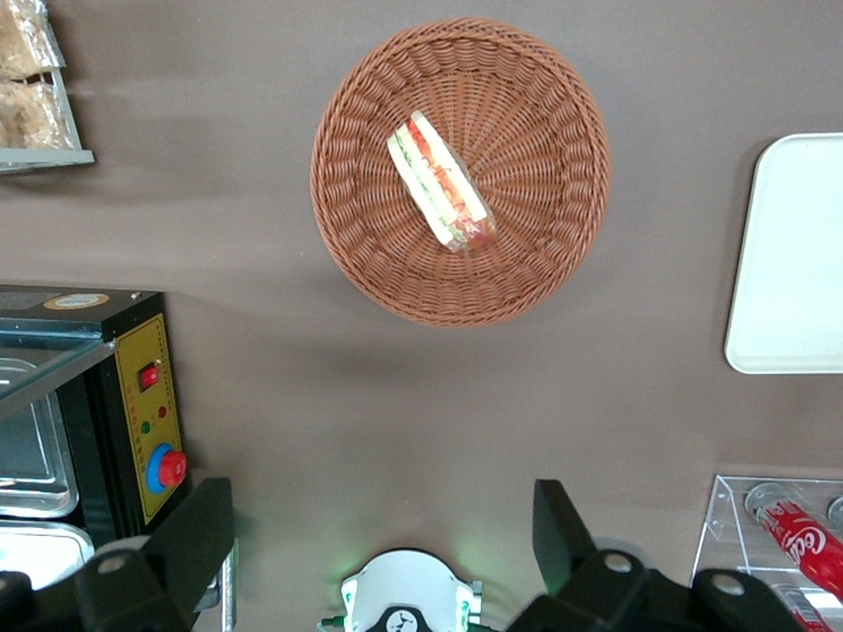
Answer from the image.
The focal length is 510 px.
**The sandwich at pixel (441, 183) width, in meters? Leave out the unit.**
0.055

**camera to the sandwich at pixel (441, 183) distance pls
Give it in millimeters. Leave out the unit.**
460

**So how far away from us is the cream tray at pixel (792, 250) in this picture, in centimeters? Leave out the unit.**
55.8

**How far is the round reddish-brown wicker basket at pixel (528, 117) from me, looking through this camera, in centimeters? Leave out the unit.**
51.6

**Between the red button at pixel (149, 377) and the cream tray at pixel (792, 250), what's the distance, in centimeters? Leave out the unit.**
73.4

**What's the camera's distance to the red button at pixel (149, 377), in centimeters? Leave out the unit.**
58.3

